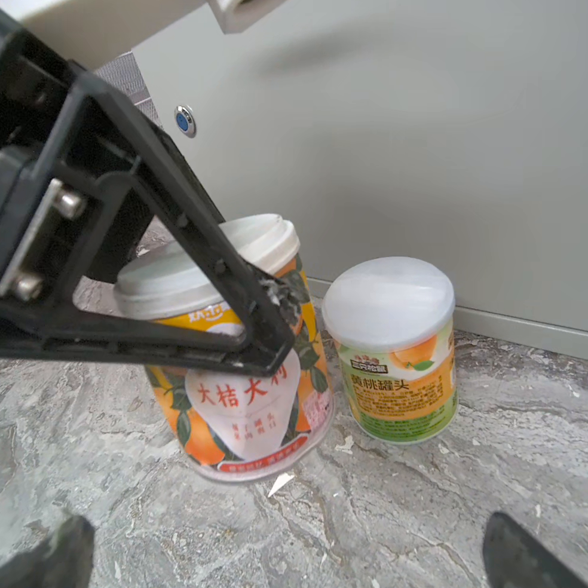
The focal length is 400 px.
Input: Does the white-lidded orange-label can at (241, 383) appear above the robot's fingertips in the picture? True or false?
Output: True.
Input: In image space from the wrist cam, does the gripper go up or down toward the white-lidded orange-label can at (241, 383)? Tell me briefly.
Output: Go up.
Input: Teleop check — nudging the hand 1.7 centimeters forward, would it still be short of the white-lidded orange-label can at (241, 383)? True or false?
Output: true
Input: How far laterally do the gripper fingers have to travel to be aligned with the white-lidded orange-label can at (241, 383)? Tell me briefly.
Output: 1.2 centimeters left.
